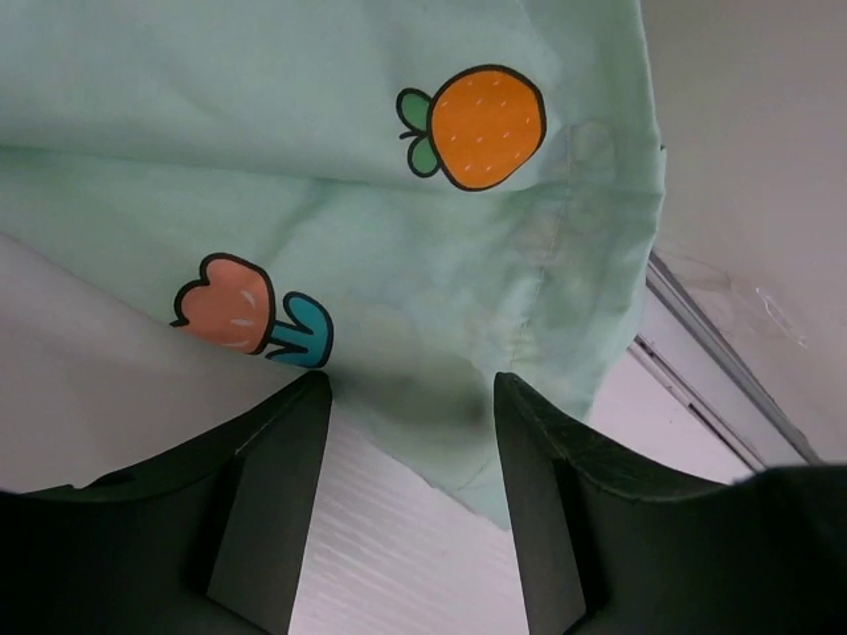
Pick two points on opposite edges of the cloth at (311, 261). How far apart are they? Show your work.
True size ≈ 14.7 cm
Edges: (54, 261), (645, 261)
Apparent size = 645 − 54 = 591 px
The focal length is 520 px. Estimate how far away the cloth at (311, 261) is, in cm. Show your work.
Distance from the camera = focal length × true size / apparent size = 520 × 14.7 / 591 = 12.9 cm
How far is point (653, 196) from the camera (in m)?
0.137
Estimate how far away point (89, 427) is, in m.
0.121
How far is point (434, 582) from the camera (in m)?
0.169
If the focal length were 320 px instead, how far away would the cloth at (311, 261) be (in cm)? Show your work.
Distance from the camera = focal length × true size / apparent size = 320 × 14.7 / 591 = 8.0 cm
